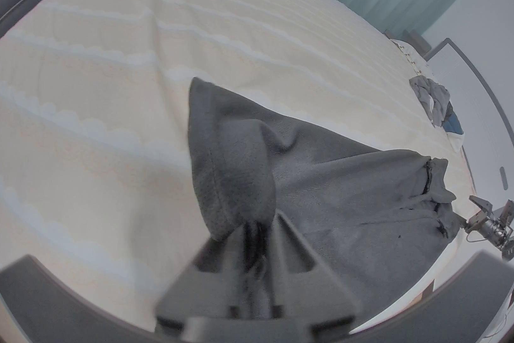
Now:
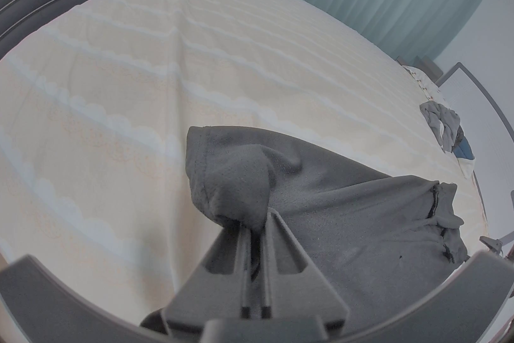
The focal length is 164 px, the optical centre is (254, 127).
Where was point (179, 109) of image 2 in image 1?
[158, 103]
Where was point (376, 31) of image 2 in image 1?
[363, 4]
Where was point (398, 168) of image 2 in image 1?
[392, 145]
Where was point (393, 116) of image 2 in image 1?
[384, 92]
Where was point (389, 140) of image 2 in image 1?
[382, 118]
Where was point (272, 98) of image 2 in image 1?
[261, 79]
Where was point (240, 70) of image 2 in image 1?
[224, 51]
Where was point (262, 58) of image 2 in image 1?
[247, 36]
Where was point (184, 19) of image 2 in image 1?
out of view
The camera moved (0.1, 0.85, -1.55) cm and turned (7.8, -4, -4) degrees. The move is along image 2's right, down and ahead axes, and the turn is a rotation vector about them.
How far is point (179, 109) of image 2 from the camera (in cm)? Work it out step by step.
Match in image 1: (158, 103)
Lens distortion: too large to triangulate
Depth by eye ≈ 14.3 cm
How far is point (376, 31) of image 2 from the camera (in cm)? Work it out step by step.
Match in image 1: (363, 4)
Lens distortion: too large to triangulate
Depth by eye ≈ 114.4 cm
